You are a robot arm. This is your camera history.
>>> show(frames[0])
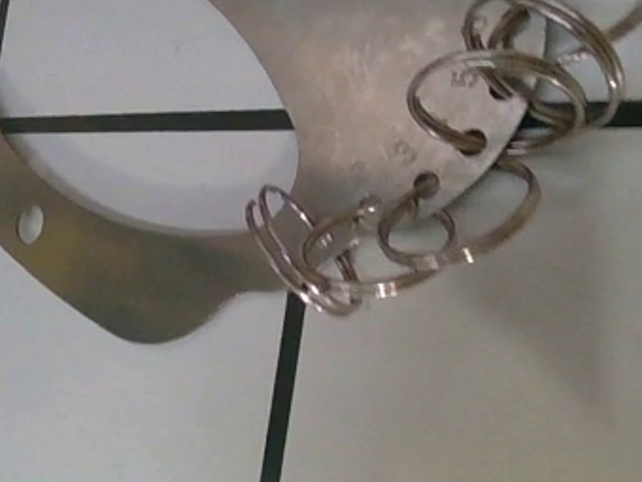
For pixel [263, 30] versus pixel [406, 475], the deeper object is pixel [263, 30].
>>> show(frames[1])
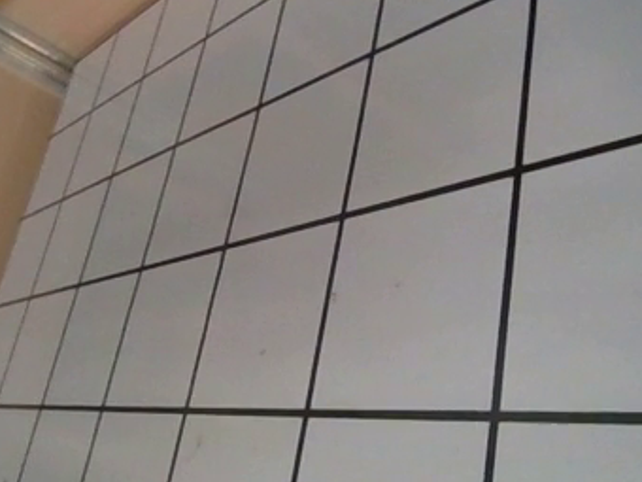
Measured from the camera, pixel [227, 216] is 0.46 meters away.
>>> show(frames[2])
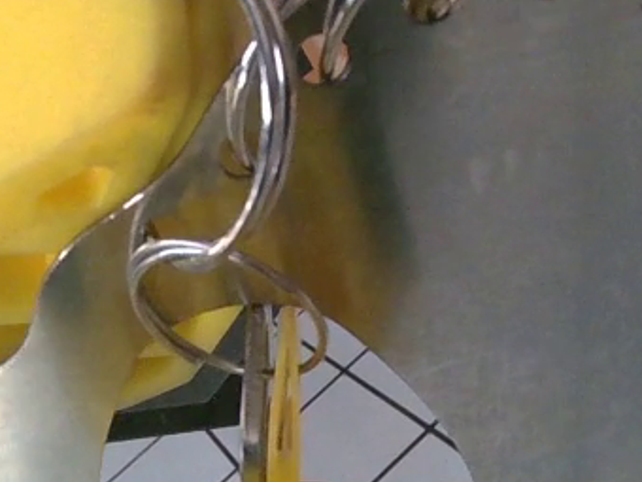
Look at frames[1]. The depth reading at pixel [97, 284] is 0.57 meters.
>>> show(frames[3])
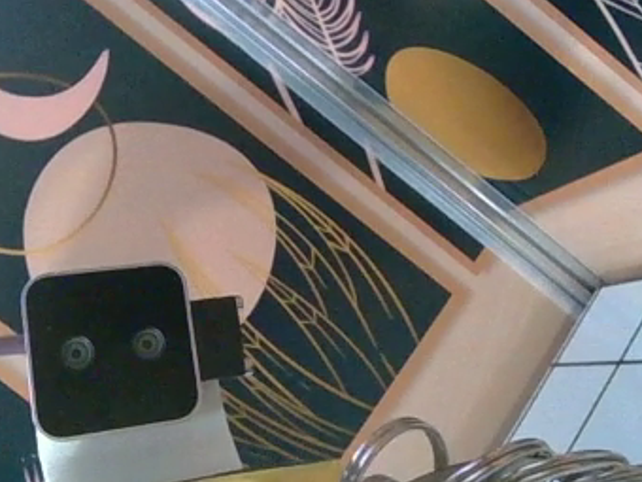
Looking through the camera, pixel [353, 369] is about 0.77 meters away.
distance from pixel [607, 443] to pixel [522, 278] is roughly 0.27 meters
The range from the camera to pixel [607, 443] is 0.60 meters.
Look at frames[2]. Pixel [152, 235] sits 0.07 meters from the camera.
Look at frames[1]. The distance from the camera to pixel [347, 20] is 0.45 meters.
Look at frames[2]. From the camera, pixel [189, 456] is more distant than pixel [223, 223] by 0.48 meters.
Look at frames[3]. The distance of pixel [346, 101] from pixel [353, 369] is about 0.28 meters.
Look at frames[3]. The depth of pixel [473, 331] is 0.81 meters.
